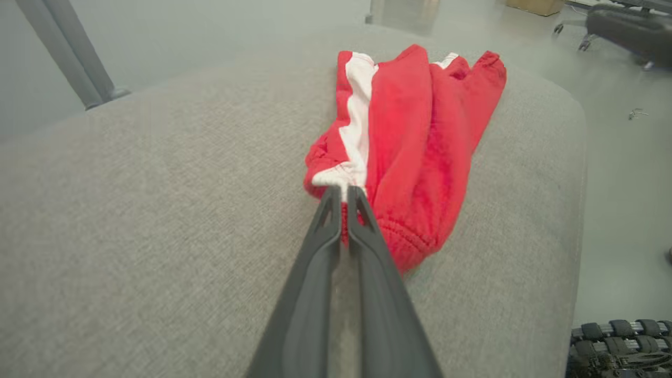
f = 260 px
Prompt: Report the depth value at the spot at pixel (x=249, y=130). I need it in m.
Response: Estimated at 0.237 m.

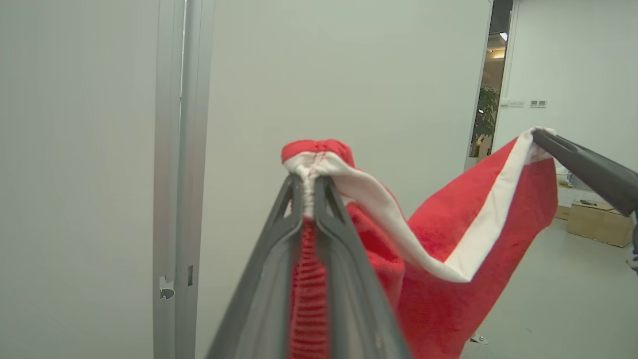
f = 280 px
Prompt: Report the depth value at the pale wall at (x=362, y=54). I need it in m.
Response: Estimated at 0.570 m.

